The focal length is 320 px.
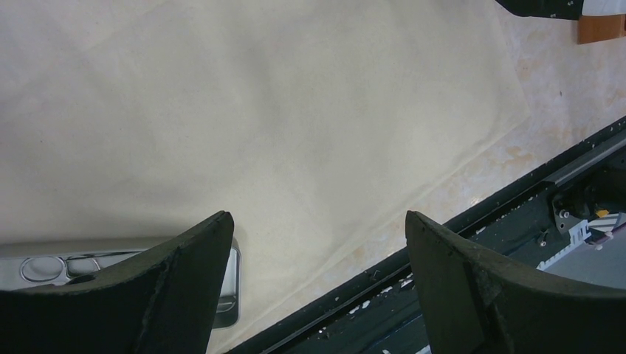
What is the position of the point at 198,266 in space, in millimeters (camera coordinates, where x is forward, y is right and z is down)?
(108, -41, 30)

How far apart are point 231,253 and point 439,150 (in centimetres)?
26.5

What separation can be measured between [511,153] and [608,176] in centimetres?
16.9

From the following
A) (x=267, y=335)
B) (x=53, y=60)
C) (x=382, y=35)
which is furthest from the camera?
(x=267, y=335)

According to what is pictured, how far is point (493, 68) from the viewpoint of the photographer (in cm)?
38.7

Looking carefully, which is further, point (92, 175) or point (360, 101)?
point (360, 101)

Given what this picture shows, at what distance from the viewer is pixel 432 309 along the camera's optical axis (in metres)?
0.114

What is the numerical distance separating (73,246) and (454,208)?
1.349ft

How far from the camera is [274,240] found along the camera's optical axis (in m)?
0.335

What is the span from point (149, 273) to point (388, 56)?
32.1 cm

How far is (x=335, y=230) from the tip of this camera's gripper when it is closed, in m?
0.213

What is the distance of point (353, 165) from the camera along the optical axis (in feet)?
1.143

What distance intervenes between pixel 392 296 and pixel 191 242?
0.357 metres

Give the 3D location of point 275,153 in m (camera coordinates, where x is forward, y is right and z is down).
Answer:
(0.316, -0.042, -0.024)

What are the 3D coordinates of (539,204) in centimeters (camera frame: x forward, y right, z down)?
(46.0, 32.2, 4.0)

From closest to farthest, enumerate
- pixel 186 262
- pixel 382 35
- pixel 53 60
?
pixel 186 262 → pixel 53 60 → pixel 382 35

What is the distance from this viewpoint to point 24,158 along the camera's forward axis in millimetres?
250

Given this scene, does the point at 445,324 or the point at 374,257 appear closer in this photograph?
the point at 445,324

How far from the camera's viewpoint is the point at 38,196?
0.258m

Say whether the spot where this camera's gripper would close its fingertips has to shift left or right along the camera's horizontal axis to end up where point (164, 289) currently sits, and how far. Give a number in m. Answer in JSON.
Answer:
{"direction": "left", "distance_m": 0.041}

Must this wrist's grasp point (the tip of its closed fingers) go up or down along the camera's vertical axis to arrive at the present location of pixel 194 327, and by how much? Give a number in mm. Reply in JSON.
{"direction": "down", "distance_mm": 31}

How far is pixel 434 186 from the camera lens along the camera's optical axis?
0.394m

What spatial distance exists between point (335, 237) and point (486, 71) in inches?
10.67

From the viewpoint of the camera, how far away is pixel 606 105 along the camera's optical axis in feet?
1.545

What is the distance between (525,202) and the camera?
451 millimetres

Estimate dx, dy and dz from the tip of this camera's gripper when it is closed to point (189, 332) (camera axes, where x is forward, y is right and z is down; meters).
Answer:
(-0.048, -0.041, 0.030)

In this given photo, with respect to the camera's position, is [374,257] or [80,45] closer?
[80,45]
